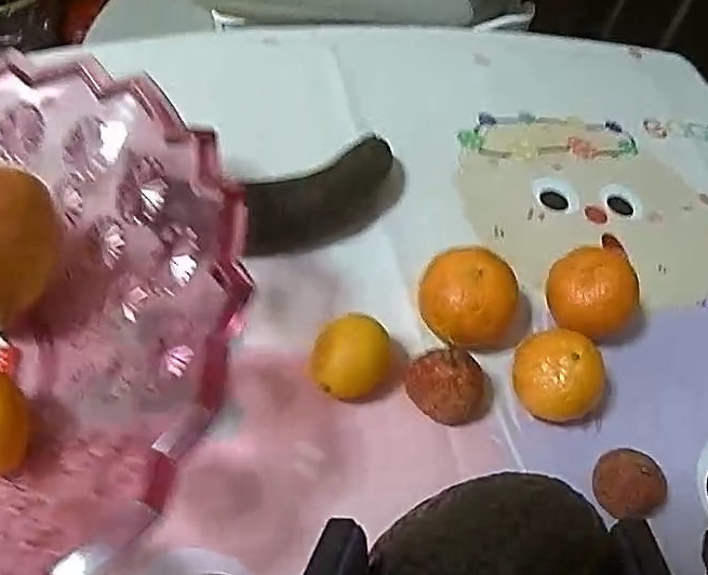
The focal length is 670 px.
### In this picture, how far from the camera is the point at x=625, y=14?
Depth: 79.3 cm.

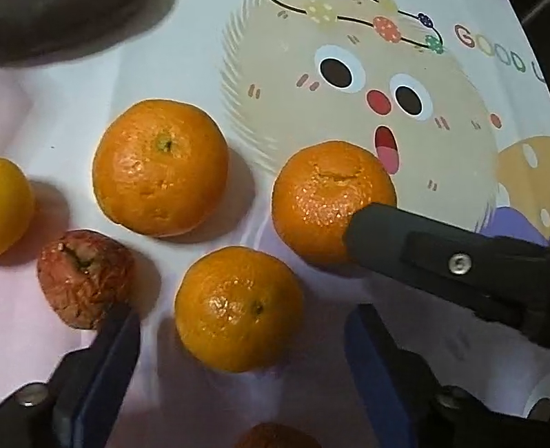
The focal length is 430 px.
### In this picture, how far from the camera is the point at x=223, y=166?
Depth: 13.7 cm.

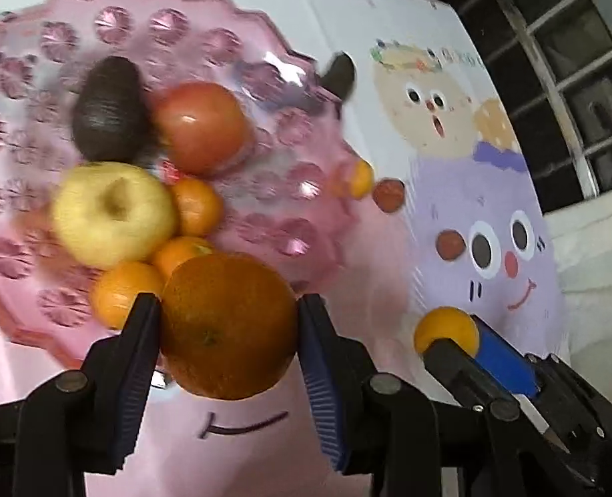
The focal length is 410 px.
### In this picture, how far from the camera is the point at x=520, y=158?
Depth: 55.6 cm.

